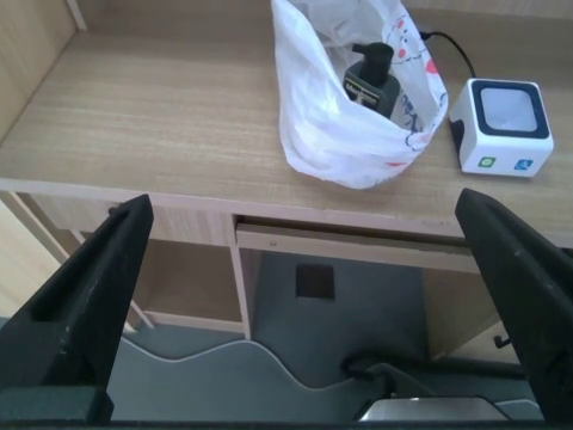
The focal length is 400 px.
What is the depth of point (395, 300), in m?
1.16
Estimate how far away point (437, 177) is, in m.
0.51
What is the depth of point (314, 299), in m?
1.17
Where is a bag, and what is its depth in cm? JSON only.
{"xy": [352, 147], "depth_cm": 43.6}
